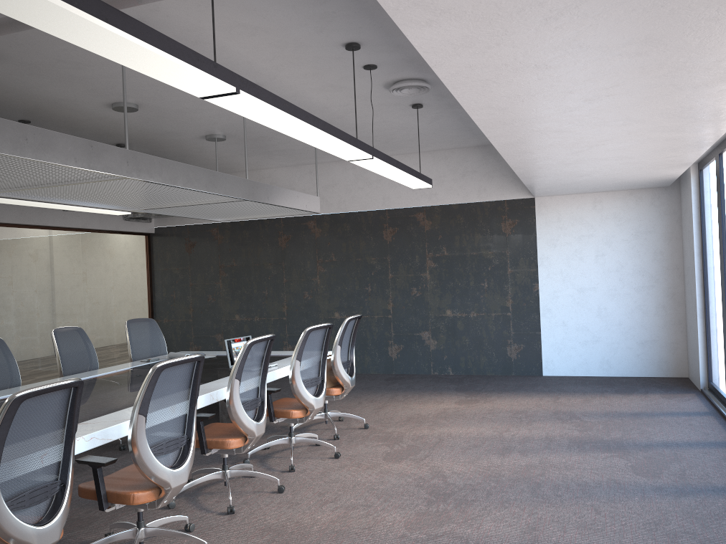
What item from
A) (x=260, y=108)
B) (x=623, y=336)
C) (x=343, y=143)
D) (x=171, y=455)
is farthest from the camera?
(x=623, y=336)

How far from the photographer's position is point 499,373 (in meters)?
9.24

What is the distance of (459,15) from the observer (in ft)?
7.98

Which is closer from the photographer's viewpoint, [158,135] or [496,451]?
[496,451]

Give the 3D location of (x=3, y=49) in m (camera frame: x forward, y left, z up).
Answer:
(4.72, 2.67, 1.65)

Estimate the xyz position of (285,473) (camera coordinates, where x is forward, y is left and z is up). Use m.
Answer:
(5.08, 0.62, -1.61)

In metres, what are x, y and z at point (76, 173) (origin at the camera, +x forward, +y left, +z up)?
(4.22, 1.90, 0.65)

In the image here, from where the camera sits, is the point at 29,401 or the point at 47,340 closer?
the point at 29,401

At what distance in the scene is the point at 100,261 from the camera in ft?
33.1

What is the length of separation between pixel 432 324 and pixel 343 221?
2.14 metres

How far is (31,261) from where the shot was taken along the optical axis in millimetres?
8854

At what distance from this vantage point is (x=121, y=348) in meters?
10.5

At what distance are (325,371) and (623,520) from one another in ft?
8.64

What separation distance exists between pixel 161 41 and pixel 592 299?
7.57m

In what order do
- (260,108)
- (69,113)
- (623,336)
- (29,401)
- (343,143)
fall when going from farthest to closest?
(623,336)
(69,113)
(343,143)
(260,108)
(29,401)

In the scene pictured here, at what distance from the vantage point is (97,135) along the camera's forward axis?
7563mm

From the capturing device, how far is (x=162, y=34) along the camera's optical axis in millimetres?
2484

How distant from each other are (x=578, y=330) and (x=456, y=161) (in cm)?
299

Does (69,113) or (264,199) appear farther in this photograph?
(69,113)

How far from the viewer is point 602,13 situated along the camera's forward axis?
247cm

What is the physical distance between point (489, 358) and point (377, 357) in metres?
1.72

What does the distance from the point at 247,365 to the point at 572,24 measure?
3071 mm

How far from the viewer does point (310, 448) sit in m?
5.79
